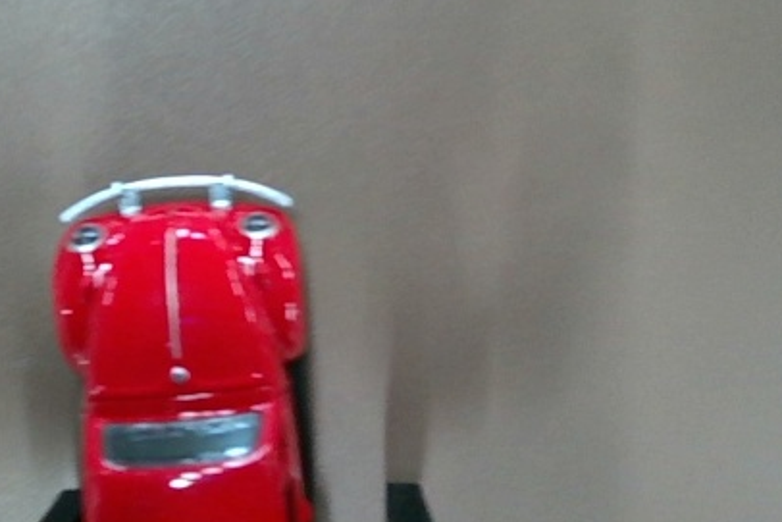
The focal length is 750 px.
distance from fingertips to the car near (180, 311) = 6 centimetres.
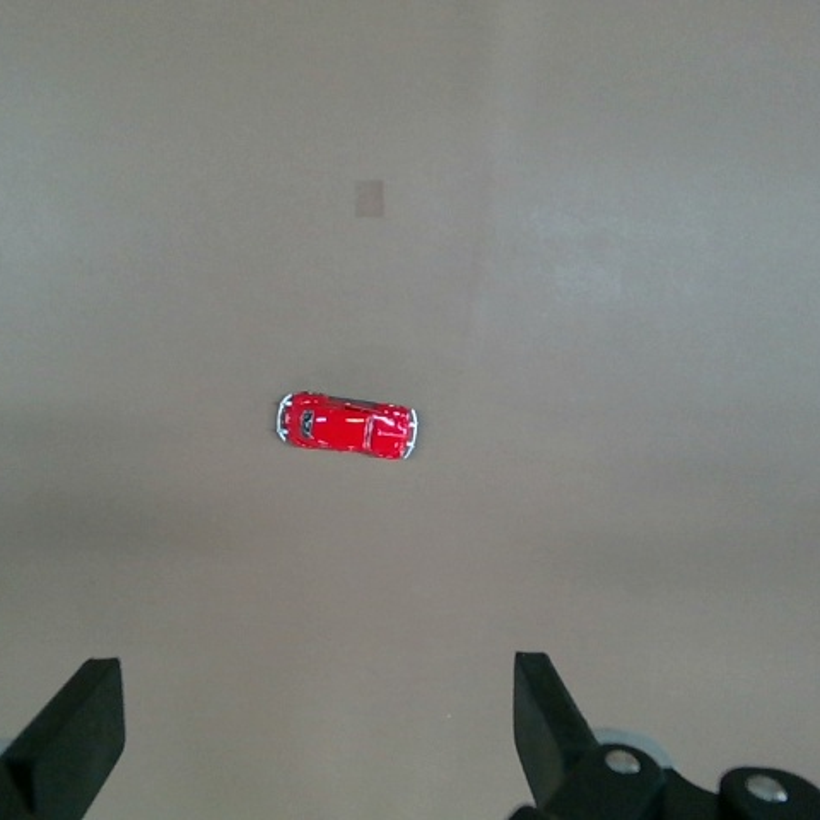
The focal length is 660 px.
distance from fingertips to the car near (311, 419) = 39 centimetres.
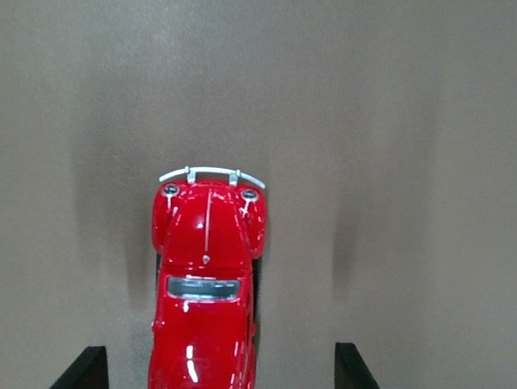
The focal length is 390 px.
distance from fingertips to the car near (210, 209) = 7 centimetres.
